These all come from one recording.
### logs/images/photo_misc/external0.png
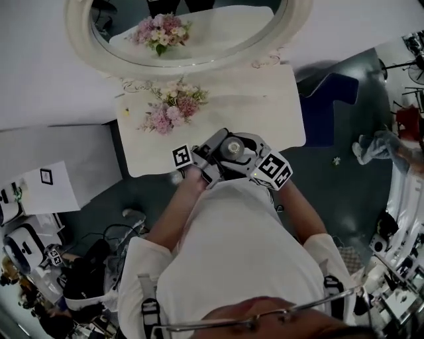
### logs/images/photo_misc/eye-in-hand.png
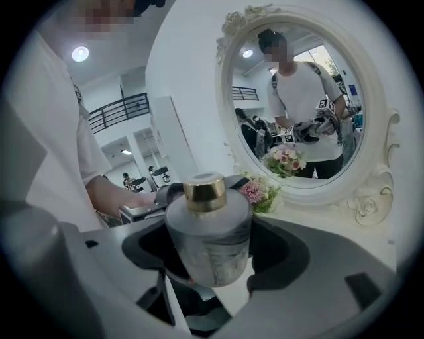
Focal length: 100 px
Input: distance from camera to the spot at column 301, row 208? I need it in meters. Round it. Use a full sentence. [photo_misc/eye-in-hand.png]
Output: Along the camera's viewing axis, the spot at column 301, row 208 is 0.27 m out.
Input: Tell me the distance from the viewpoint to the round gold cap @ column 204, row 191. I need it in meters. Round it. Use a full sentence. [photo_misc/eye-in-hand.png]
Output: The distance from the camera to the round gold cap @ column 204, row 191 is 0.06 m.
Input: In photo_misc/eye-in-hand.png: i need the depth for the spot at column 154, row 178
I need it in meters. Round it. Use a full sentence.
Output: The distance between the lens and the spot at column 154, row 178 is 2.14 m.
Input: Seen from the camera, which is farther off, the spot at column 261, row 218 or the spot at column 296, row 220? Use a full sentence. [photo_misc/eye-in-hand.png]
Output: Of the spot at column 261, row 218 and the spot at column 296, row 220, the one farther from the camera is the spot at column 296, row 220.
